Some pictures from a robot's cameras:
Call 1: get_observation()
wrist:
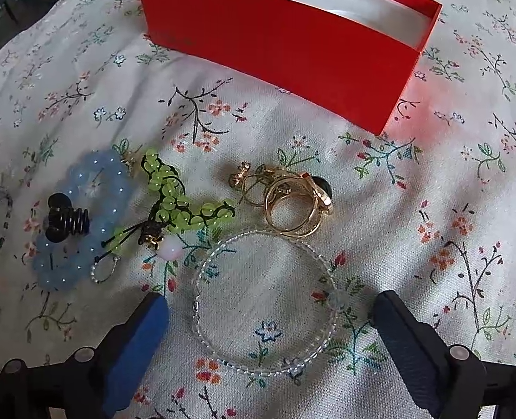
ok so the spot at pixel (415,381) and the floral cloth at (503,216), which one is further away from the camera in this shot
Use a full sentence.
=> Of the spot at pixel (415,381) and the floral cloth at (503,216), the camera is farther from the floral cloth at (503,216).
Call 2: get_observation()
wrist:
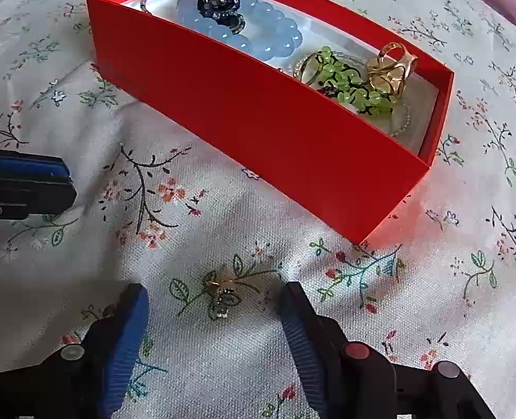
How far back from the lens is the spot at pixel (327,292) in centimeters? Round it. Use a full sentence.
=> The camera sees the spot at pixel (327,292) at a depth of 12 centimetres.
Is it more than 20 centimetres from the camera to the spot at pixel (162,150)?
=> No.
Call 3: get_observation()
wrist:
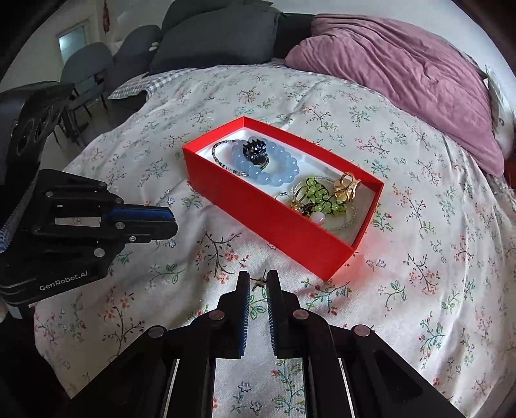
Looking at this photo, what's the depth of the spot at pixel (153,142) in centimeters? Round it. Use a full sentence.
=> The spot at pixel (153,142) appears at a camera distance of 28 centimetres.
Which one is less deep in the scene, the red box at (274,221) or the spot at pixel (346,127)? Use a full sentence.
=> Checking the red box at (274,221) against the spot at pixel (346,127), the one with less depth is the red box at (274,221).
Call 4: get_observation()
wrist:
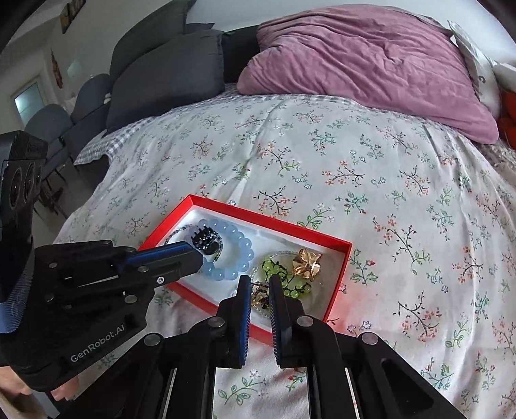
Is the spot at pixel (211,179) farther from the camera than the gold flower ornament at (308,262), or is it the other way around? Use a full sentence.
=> Checking the spot at pixel (211,179) against the gold flower ornament at (308,262), the farther from the camera turns out to be the spot at pixel (211,179).
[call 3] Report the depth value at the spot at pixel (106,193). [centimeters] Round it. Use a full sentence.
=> The distance between the lens and the spot at pixel (106,193) is 13 centimetres.
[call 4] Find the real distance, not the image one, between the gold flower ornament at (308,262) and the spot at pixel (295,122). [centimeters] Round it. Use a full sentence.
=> The 3D distance between the gold flower ornament at (308,262) and the spot at pixel (295,122) comes to 28 centimetres.
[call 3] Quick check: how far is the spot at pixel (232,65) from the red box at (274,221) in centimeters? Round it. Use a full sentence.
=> The distance separating the spot at pixel (232,65) and the red box at (274,221) is roughly 78 centimetres.
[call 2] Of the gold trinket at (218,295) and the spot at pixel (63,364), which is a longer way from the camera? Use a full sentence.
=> Of the gold trinket at (218,295) and the spot at pixel (63,364), the one with the larger depth is the gold trinket at (218,295).
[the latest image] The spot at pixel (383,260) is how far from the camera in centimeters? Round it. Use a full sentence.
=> By my estimate, the spot at pixel (383,260) is 19 centimetres from the camera.
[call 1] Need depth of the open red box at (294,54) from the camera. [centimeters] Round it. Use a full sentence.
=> The range from the camera to the open red box at (294,54) is 13 centimetres.
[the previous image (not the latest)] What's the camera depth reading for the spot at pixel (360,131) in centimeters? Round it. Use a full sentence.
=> The depth at the spot at pixel (360,131) is 27 centimetres.
